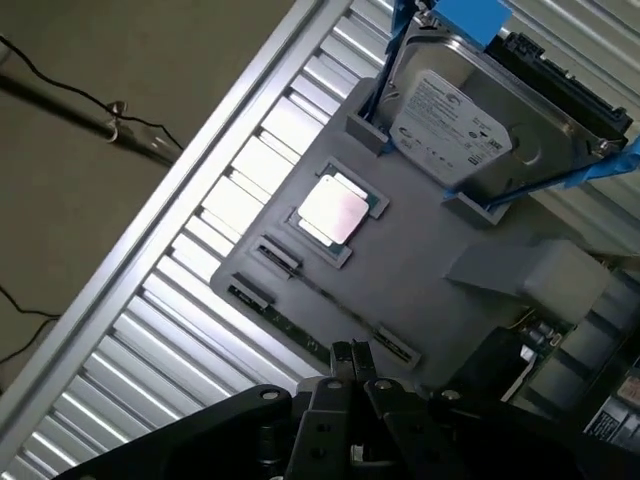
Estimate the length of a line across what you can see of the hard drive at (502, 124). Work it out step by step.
Actual span: about 9.5 cm
Edge pixels: (402, 49), (564, 171)
Apparent span = sqrt((564 - 402)^2 + (171 - 49)^2) = 203 px
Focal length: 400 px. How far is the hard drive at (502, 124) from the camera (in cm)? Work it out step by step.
Distance from the camera = focal length * actual span / apparent span = 400 * 9.5 / 203 = 18.7 cm
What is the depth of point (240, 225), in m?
0.310
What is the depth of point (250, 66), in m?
0.312
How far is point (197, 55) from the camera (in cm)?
116.1
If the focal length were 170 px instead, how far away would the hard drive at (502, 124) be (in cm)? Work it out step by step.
Distance from the camera = focal length * actual span / apparent span = 170 * 9.5 / 203 = 8.0 cm
